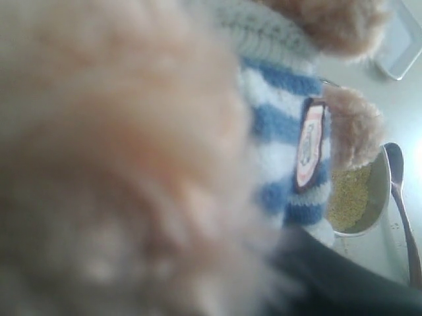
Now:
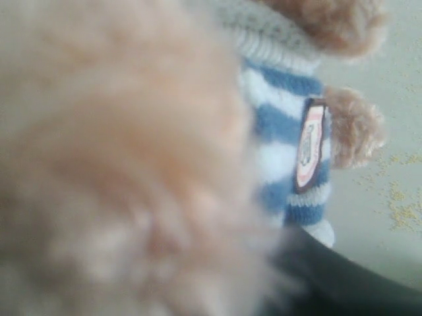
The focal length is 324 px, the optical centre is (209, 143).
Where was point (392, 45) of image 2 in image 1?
out of view
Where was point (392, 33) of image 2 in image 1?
out of view
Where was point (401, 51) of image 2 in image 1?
out of view
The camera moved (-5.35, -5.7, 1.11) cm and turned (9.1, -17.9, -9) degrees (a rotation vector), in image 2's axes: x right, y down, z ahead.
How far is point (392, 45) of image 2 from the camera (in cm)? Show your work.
In image 1: out of view, so can't triangulate
Depth ≈ 40.4 cm
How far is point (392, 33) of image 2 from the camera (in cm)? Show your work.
In image 1: out of view, so can't triangulate
Depth ≈ 41.5 cm
